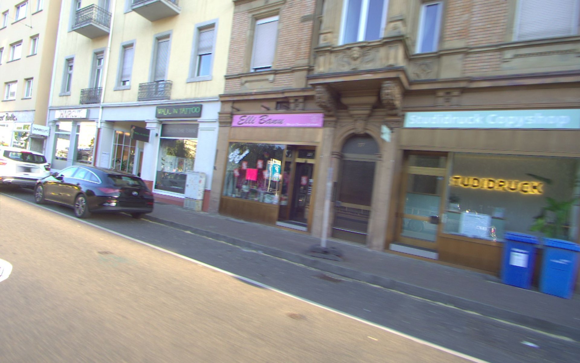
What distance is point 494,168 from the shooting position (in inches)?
390

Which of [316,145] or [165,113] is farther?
[165,113]

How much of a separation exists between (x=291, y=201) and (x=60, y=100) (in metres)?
18.3

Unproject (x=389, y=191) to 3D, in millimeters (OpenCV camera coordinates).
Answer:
(2716, 39, 8255)

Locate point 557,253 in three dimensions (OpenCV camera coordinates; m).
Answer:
(5.26, 1.21, 5.88)

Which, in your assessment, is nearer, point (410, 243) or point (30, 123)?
point (410, 243)

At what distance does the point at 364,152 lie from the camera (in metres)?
9.08

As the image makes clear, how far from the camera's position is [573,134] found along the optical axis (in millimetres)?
6405

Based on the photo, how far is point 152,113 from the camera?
558 inches

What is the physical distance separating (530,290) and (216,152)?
10.3 meters

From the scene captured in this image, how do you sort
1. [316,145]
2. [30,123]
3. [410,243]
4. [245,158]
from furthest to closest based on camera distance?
1. [30,123]
2. [245,158]
3. [316,145]
4. [410,243]

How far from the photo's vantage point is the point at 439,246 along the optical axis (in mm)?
7851

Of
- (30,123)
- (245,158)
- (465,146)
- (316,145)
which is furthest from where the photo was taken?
(30,123)

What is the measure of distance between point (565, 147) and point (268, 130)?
312 inches

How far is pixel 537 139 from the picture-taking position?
22.1ft

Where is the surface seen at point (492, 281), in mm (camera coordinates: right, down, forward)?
(4386, 1913, 6485)

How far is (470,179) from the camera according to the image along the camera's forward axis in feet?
33.5

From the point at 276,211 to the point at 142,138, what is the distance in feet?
26.4

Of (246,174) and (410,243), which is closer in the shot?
(410,243)

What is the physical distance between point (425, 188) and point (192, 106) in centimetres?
1007

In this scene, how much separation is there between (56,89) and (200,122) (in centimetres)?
1433

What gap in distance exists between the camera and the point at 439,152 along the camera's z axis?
821 centimetres

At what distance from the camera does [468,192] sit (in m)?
10.2
